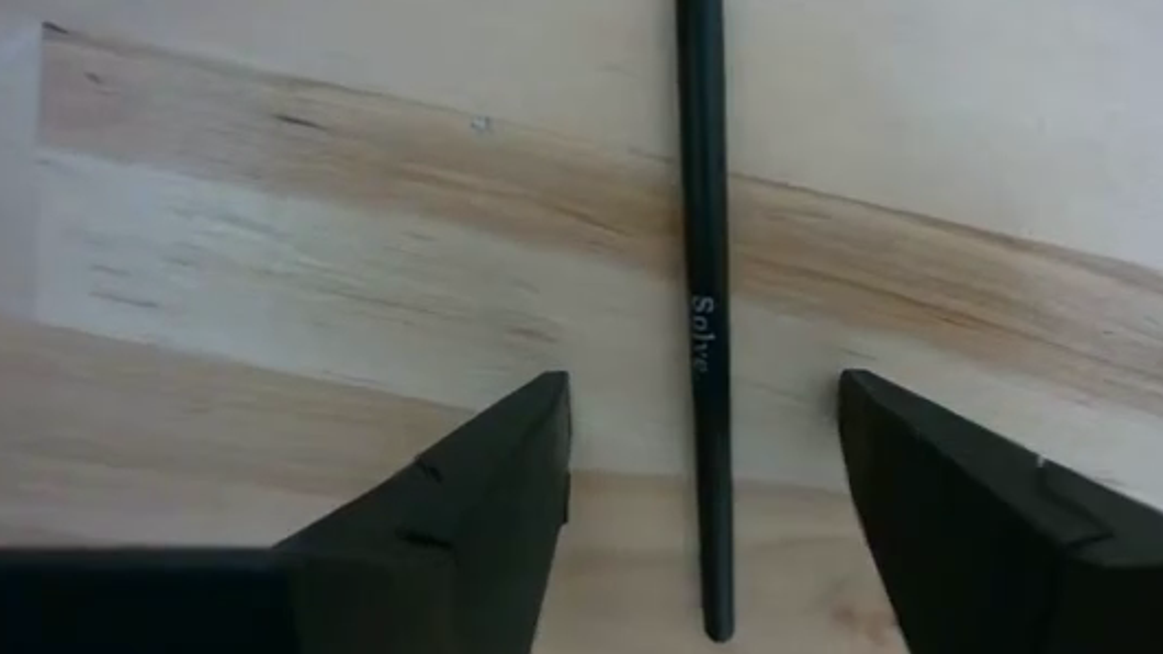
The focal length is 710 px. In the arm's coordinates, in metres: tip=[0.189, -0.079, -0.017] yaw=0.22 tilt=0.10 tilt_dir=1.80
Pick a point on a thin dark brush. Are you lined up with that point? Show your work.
Thin dark brush: pixel (701, 266)
Spot straight below the gripper: (710, 394)
Error right in the image ≈ -0.002 m
Error up in the image ≈ 0.020 m
Image right, in the arm's axes = (cos(yaw), sin(yaw)) = (cos(0.22), sin(0.22)) = (0.976, 0.218)
Image up, in the arm's axes = (-sin(yaw), cos(yaw)) = (-0.218, 0.976)
Move = error right * image right + error up * image up = -0.002 * (0.976, 0.218) + 0.020 * (-0.218, 0.976) = (-0.006, 0.019) m
Goal = tip + move = (0.189, -0.079) + (-0.006, 0.019) = (0.183, -0.060) m
Length of the move = sqrt((-0.006)^2 + 0.019^2) = 0.01992 m
Lined up (within 0.02 m)? 0.01992 < 0.02, so yes
